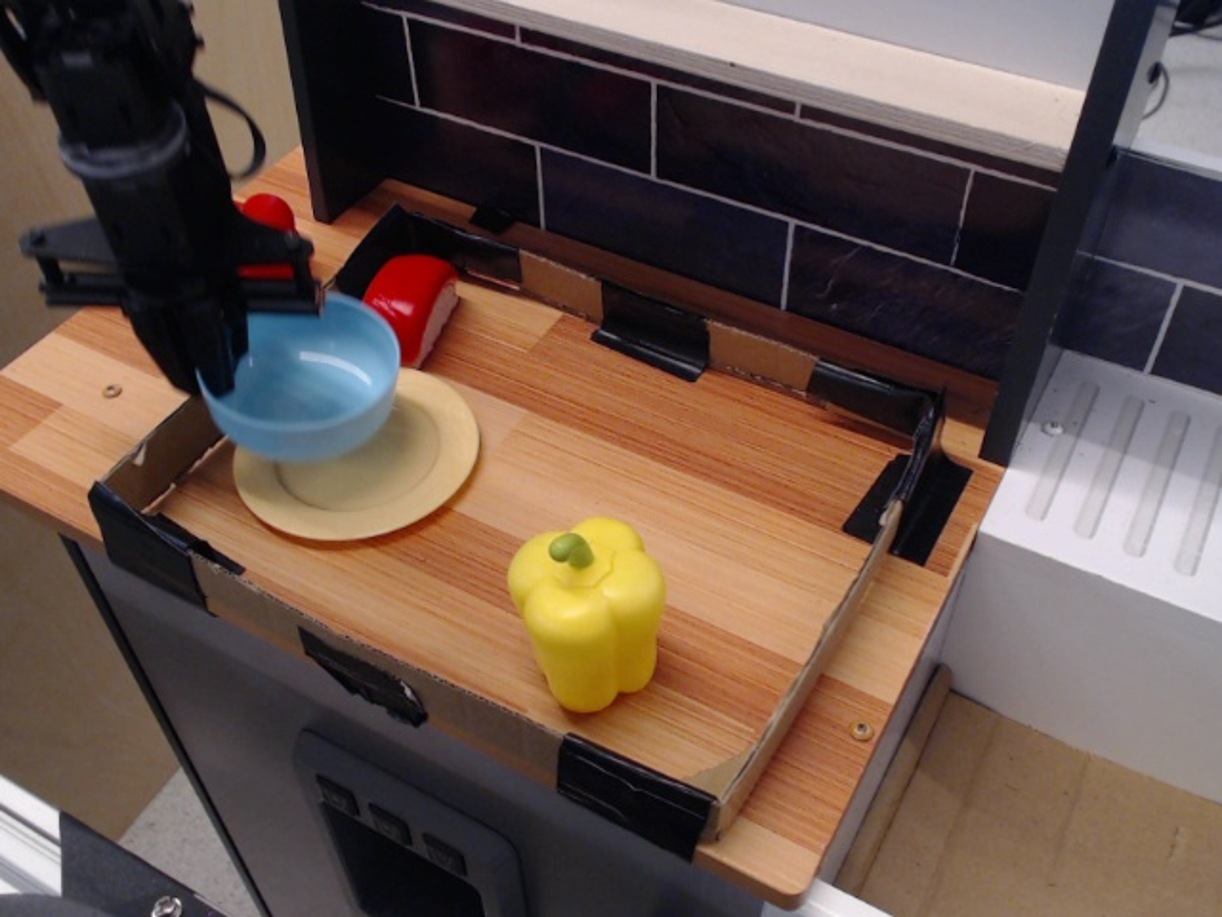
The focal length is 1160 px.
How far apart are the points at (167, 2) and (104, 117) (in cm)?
3.9
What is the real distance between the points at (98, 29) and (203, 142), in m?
0.056
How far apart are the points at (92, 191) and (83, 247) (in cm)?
3.5
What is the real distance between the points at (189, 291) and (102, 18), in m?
0.098
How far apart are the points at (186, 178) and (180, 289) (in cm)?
4.7
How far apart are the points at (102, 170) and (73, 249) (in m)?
0.056
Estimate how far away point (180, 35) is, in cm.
35.8
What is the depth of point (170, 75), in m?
0.347
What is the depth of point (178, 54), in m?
0.354
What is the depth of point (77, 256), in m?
0.396
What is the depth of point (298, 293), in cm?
41.0
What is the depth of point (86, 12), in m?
0.346
